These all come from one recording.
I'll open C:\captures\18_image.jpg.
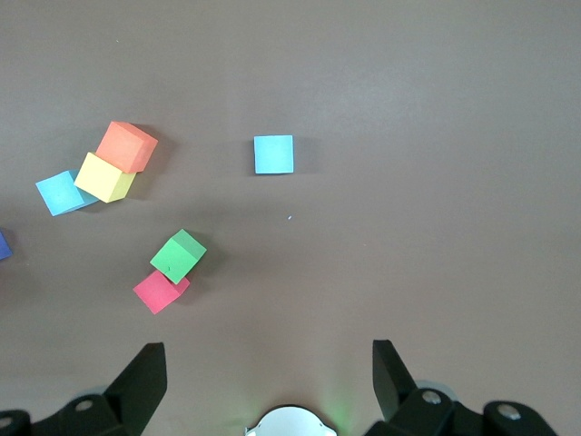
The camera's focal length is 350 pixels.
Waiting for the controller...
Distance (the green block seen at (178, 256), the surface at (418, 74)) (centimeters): 50.3
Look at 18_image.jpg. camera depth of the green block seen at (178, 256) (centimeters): 58.9
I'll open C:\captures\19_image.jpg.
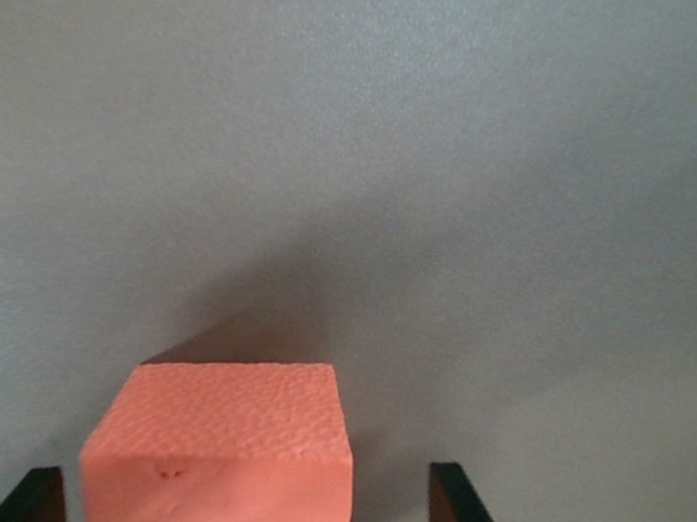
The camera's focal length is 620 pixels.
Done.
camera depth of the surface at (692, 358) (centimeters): 20.1
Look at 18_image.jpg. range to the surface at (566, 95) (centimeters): 58.3
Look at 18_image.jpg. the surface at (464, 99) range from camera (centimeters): 58.8
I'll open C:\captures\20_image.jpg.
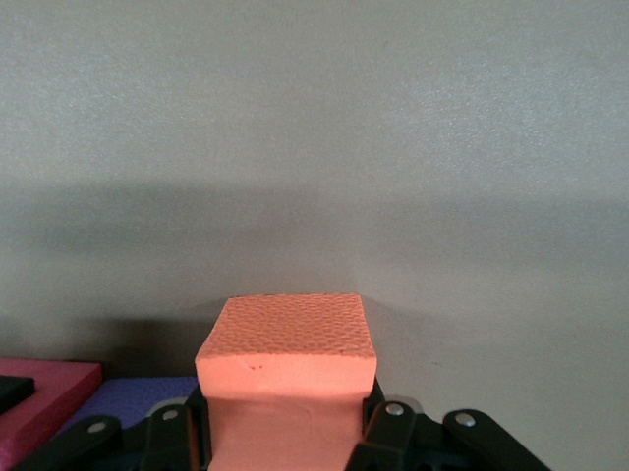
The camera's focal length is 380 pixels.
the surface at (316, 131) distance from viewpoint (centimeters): 16.3
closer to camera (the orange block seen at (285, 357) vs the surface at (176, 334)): orange block seen at (285, 357)
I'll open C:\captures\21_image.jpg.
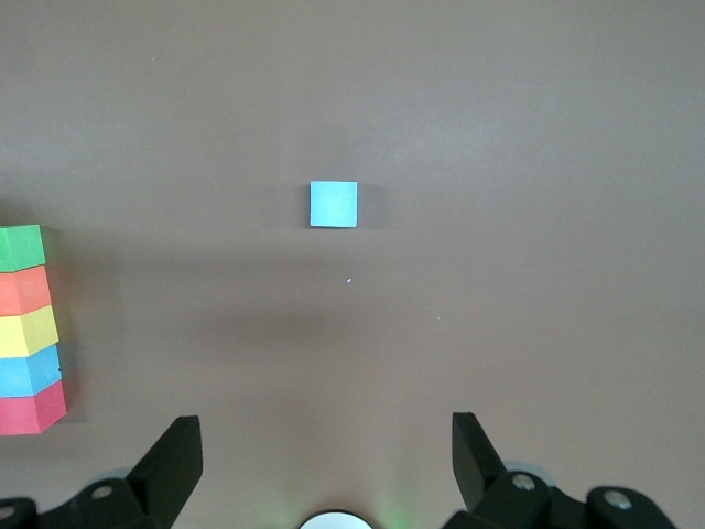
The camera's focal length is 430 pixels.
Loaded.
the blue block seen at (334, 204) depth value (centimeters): 55.7
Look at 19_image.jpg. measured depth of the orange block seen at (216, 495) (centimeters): 13.0
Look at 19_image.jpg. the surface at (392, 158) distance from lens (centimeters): 18.2
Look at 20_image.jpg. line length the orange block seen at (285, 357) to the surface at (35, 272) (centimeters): 13.6
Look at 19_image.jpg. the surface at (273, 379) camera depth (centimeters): 17.6
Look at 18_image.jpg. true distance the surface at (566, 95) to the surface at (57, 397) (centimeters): 111.4
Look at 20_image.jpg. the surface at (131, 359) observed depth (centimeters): 18.5
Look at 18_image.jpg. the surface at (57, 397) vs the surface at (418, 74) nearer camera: surface at (418, 74)
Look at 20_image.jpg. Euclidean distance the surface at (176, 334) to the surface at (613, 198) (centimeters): 20.9
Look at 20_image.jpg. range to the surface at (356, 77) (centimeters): 15.9
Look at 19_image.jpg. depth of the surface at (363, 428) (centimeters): 19.5
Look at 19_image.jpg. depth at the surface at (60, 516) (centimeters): 14.2
